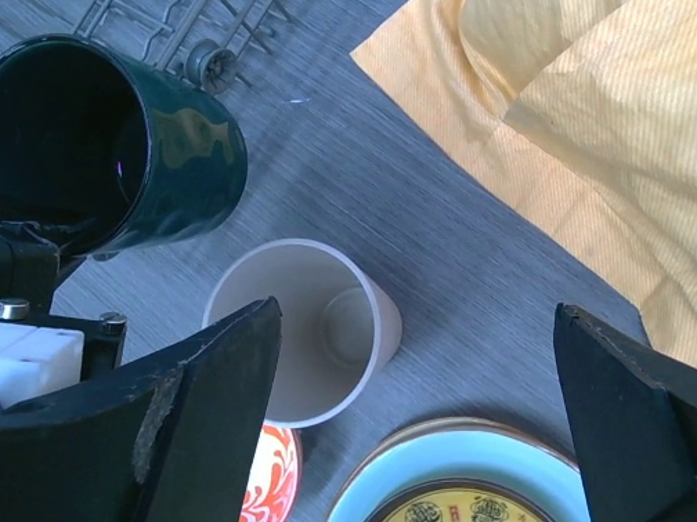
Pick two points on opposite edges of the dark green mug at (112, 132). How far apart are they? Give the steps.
Real size ~ 8.2 cm
Edge pixels: (62, 253), (142, 63)
Size in the image = sqrt((142 - 62)**2 + (253 - 63)**2) = 206 px
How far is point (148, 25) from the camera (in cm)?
43.0
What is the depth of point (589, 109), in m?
0.240
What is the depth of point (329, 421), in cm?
37.0
